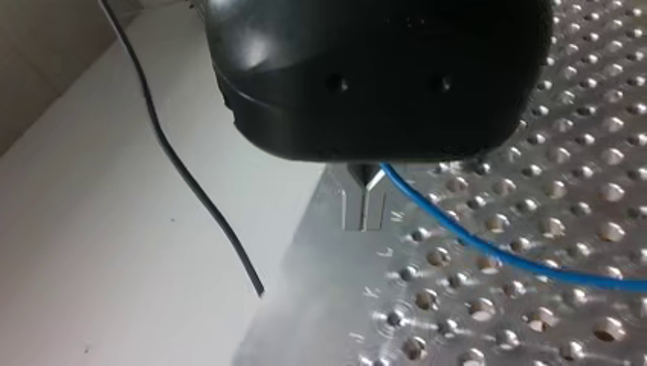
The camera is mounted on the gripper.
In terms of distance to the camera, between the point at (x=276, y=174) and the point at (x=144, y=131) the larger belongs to the point at (x=144, y=131).
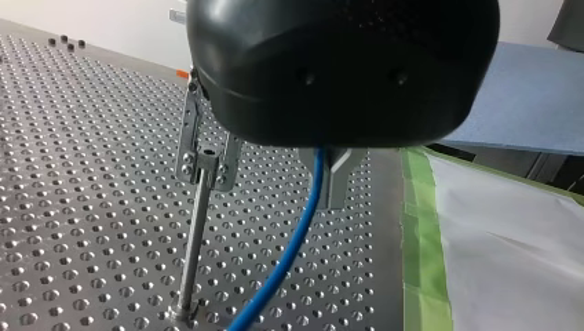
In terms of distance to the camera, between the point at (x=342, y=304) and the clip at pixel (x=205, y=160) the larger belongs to the point at (x=342, y=304).
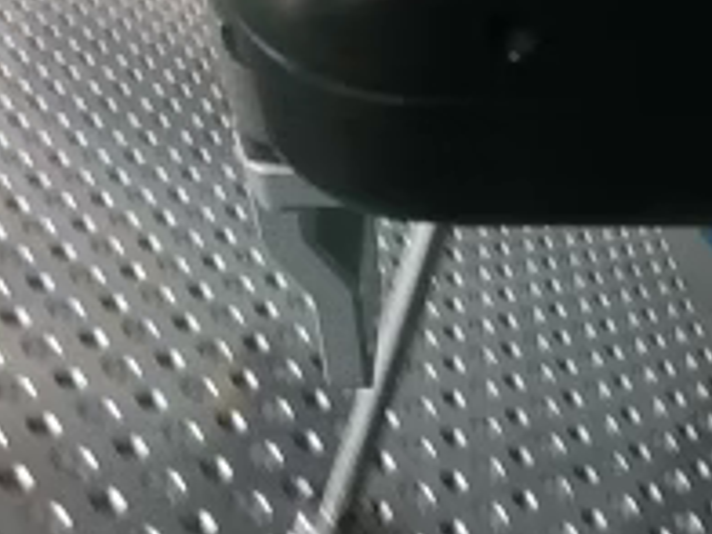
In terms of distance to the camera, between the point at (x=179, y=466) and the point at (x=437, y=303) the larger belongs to the point at (x=437, y=303).
